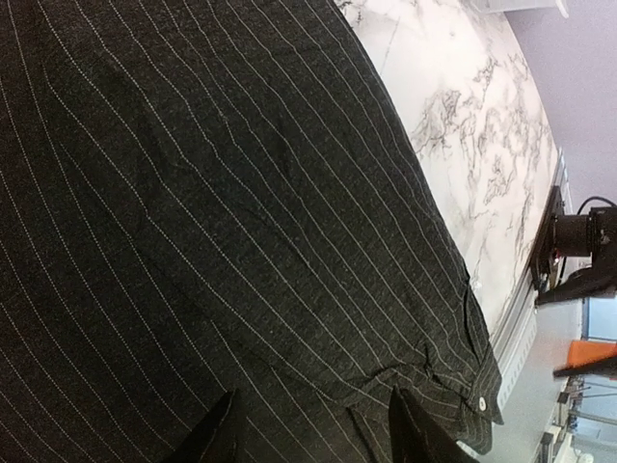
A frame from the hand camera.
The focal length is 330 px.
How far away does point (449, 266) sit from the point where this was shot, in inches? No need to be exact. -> Somewhere near 8 in.
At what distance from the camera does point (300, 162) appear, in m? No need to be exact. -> 0.14 m from the camera.
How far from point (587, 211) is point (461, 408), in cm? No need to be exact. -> About 57 cm, straight-line.
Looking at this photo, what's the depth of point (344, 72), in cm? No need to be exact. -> About 15 cm.
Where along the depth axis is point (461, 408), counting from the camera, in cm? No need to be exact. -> 21 cm.
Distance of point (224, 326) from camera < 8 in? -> yes
